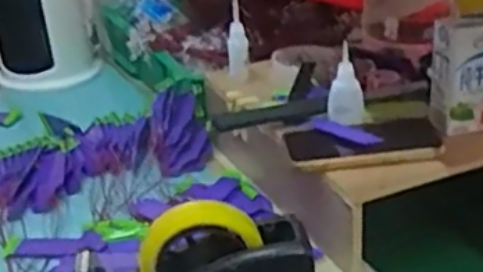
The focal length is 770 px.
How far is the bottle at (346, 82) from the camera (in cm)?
77.2
